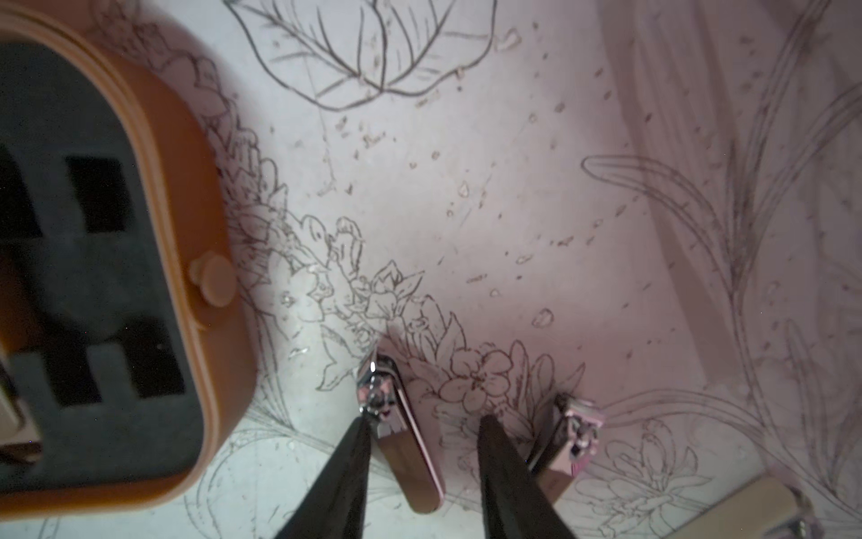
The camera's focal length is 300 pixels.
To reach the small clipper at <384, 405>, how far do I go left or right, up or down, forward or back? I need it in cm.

left by 1.2 / up by 1.6 / back by 0.3

